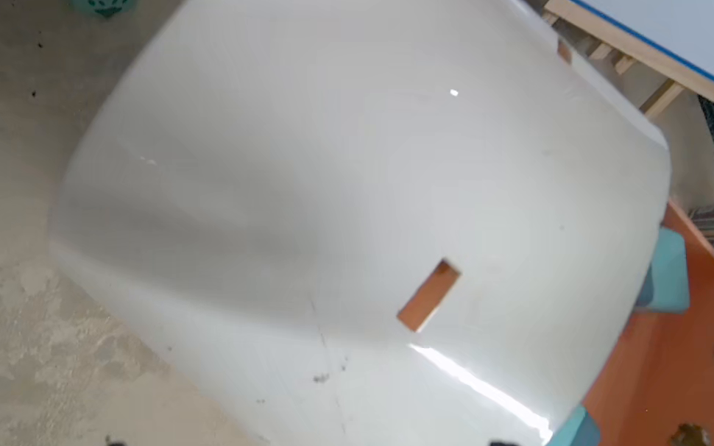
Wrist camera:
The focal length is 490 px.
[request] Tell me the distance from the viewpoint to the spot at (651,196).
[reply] 6.9 inches
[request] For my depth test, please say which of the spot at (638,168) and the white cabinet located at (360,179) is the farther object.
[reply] The spot at (638,168)
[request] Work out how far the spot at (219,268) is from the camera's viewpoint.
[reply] 5.6 inches
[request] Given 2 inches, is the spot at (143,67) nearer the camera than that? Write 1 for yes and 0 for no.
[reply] 0
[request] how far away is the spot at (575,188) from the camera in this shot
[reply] 6.3 inches
